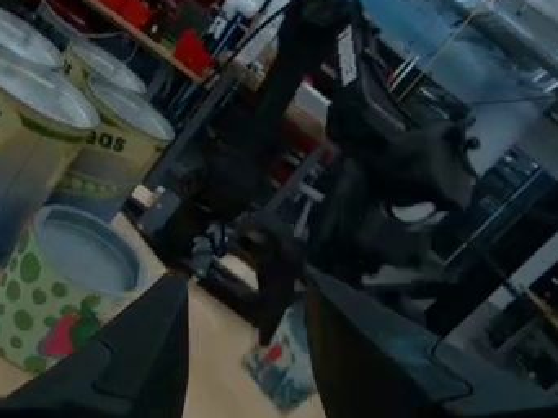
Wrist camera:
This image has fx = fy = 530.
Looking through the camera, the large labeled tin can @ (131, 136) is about 32.5 cm away.
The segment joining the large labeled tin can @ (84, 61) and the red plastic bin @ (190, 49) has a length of 251.4 cm.
